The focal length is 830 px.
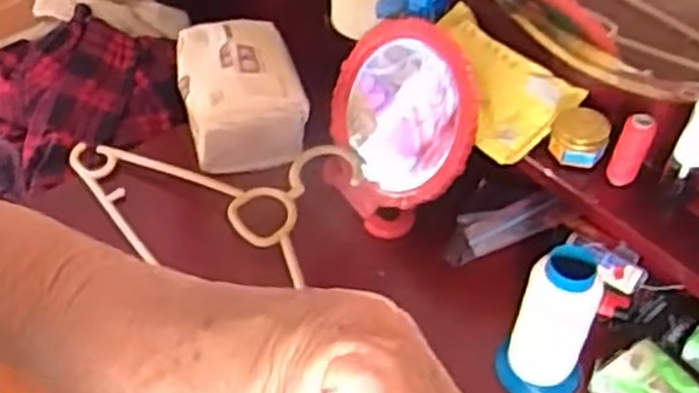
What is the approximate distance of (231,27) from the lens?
0.771 meters

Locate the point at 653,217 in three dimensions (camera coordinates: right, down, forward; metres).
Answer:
(0.210, 0.014, 0.589)

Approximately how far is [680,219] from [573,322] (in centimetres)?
10.2

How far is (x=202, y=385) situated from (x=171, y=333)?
0.015m

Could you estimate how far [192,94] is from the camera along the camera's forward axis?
731 mm

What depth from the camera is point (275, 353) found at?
0.188 meters

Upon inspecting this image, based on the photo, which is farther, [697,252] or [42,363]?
[697,252]

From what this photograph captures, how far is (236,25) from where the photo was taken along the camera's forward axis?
0.772 metres

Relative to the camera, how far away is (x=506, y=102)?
0.639m

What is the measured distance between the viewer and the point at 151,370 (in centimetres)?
19.1

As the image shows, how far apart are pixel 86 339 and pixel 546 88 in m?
0.499

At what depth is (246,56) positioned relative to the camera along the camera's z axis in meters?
0.738

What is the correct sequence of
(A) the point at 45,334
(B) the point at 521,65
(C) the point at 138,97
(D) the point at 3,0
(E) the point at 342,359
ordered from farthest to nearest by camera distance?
(D) the point at 3,0
(C) the point at 138,97
(B) the point at 521,65
(A) the point at 45,334
(E) the point at 342,359

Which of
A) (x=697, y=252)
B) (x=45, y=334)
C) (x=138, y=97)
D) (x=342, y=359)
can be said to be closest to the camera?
(x=342, y=359)

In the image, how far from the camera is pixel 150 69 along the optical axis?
0.928 metres

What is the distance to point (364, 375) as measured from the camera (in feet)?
0.596

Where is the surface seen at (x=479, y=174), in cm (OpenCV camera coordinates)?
(11.2, -1.9, 73.2)

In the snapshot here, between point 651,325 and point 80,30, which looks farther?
point 80,30

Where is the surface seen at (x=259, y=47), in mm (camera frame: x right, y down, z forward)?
(-82, -134, 755)

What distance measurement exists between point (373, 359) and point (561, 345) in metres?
0.422

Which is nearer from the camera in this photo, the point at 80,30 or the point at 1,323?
the point at 1,323

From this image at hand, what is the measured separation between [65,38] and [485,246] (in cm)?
56.5
